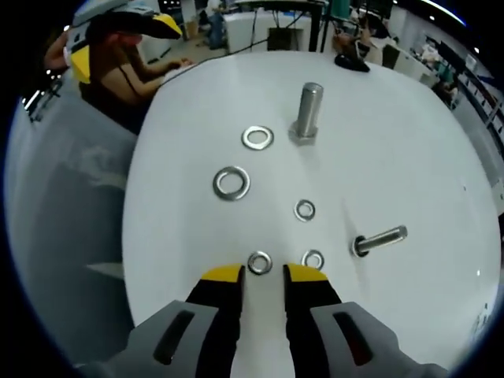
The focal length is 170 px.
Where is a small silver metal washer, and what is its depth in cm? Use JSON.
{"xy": [228, 196], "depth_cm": 15.0}
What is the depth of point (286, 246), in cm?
13.0
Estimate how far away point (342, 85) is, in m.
0.24
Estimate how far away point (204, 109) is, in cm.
20.9
